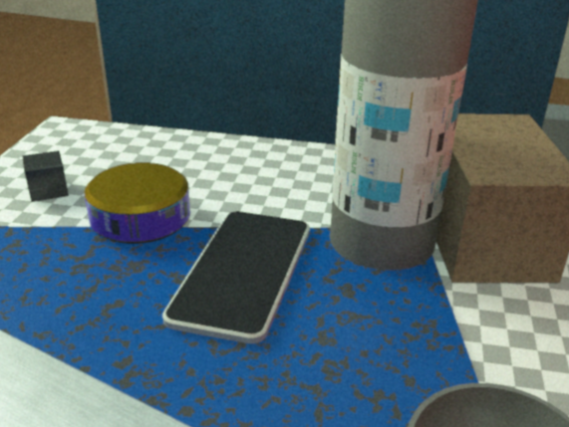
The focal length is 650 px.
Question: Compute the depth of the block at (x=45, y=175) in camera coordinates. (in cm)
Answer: 58.3

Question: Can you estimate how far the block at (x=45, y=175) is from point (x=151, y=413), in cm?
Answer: 29.4

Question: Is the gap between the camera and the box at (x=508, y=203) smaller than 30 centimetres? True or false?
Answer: False

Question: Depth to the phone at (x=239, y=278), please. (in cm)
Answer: 48.2

